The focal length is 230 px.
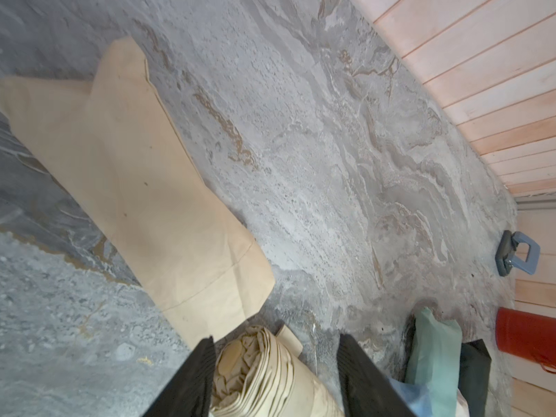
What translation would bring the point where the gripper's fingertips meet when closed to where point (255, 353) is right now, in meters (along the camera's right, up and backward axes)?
(-0.015, -0.040, -0.063)

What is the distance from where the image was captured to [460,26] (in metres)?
0.330

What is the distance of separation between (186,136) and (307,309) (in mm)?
178

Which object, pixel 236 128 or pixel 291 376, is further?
pixel 236 128

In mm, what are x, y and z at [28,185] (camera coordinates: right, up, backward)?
(-136, 12, -126)

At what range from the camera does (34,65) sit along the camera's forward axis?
0.131m

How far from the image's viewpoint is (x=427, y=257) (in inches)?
14.05

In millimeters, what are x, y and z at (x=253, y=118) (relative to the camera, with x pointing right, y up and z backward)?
(-22, 73, -205)

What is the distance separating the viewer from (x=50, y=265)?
129 millimetres

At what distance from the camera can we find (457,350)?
29.9 centimetres

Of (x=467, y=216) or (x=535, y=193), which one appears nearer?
(x=467, y=216)

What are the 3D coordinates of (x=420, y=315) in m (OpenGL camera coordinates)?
(0.187, -0.132, -0.305)

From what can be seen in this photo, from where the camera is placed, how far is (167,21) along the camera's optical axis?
17.2 cm

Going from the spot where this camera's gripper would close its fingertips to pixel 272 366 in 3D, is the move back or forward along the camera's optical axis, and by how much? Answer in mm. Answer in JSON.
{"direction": "forward", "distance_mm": 58}

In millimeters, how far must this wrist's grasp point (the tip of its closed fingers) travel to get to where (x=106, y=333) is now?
115

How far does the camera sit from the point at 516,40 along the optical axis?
0.332 metres

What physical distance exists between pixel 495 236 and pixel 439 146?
29.9cm

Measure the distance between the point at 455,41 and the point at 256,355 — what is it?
46.4cm

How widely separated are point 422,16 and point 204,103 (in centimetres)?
33.7

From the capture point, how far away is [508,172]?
59.1 centimetres

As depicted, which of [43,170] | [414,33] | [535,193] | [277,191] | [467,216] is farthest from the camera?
[535,193]

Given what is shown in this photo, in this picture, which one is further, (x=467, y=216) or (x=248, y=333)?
(x=467, y=216)

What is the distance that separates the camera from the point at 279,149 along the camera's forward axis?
8.59 inches

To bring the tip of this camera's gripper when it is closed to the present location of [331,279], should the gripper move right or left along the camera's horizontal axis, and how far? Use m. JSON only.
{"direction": "right", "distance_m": 0.057}

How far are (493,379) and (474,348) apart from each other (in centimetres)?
20.7

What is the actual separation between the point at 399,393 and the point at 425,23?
44.4cm

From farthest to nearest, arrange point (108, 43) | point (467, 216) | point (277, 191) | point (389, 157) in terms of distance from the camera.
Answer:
point (467, 216)
point (389, 157)
point (277, 191)
point (108, 43)
